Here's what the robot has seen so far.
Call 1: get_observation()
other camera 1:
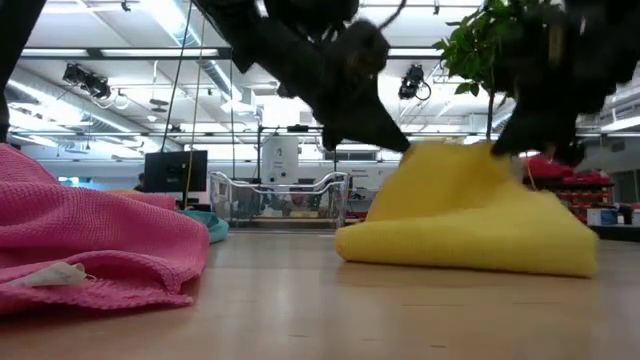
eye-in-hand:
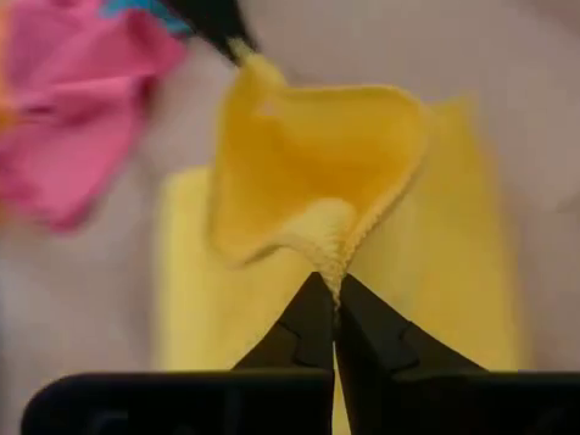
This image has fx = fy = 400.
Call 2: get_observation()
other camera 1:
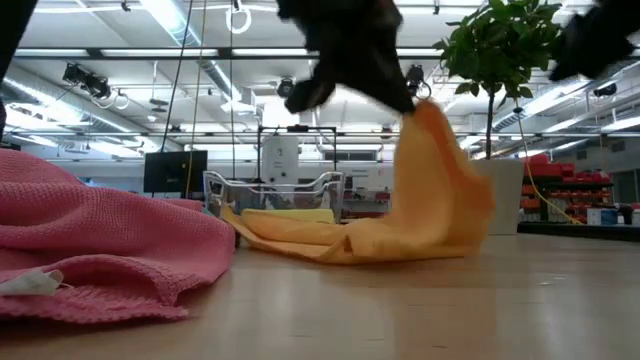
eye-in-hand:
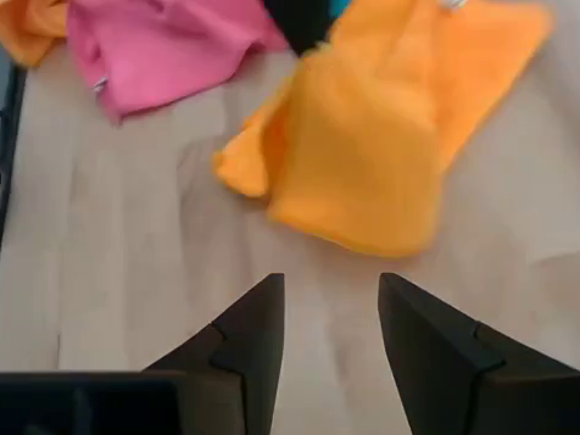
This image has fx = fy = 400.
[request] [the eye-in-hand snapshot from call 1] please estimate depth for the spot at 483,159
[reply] About 18.5cm from the camera.
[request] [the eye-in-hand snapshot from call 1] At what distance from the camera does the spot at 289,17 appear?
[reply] I'd say 28.4cm.
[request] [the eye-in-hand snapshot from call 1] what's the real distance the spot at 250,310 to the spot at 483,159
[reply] My estimate is 14.4cm.
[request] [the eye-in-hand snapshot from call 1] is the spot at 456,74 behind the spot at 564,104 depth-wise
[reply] Yes.
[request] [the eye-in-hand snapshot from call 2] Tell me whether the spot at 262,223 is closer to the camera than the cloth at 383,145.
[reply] No.
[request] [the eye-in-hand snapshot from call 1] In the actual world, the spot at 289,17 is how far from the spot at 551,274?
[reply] roughly 23.6cm
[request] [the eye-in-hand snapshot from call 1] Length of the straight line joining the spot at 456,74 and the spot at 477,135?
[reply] Looks like 3.9cm.
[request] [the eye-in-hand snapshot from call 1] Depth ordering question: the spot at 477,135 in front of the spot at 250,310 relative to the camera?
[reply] Yes.
